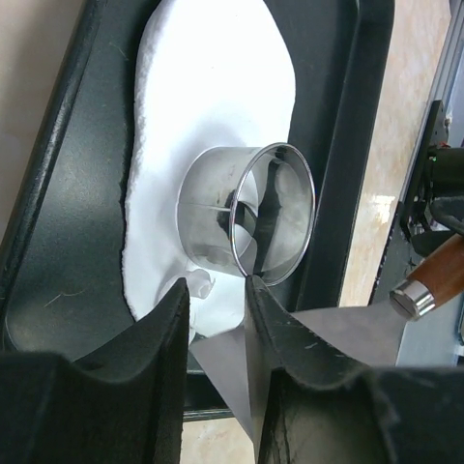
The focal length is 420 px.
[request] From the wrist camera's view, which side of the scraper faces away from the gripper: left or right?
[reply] right
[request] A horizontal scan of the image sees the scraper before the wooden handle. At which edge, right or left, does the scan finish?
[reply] right
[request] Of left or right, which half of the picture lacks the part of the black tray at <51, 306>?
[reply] right
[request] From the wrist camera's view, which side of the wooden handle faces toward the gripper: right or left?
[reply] left
